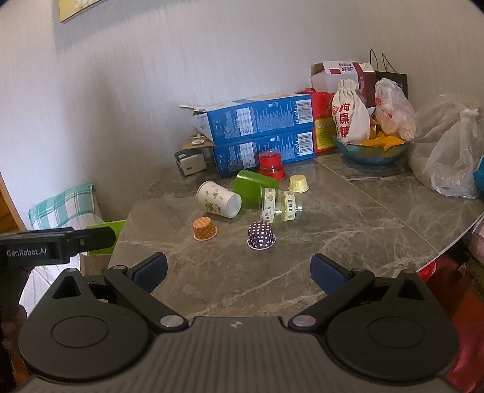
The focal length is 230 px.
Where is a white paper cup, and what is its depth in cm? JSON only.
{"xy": [215, 199], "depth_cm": 46.2}
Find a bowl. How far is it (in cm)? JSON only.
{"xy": [363, 154], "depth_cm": 51.8}
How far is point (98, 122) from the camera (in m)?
0.75
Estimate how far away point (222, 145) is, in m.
0.64
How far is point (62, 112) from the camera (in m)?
0.68
